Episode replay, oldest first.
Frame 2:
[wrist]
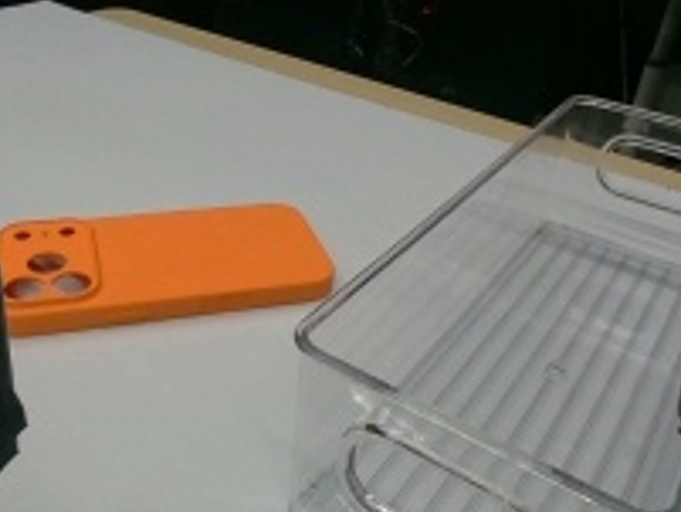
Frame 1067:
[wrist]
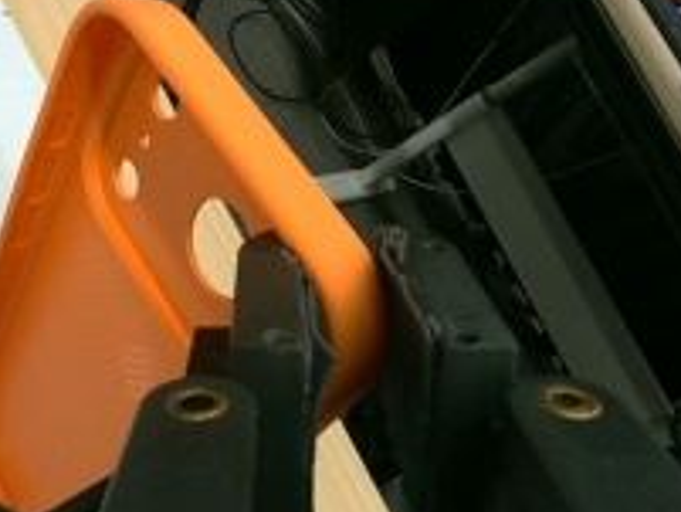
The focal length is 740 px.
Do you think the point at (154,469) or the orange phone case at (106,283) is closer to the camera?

The point at (154,469)

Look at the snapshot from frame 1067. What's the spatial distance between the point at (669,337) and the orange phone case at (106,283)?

166.9 centimetres

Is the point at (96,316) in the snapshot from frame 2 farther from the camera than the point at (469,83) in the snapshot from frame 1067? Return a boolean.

False

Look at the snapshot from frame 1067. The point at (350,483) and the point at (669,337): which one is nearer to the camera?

The point at (350,483)

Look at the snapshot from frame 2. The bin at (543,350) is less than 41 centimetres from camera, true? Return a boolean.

True

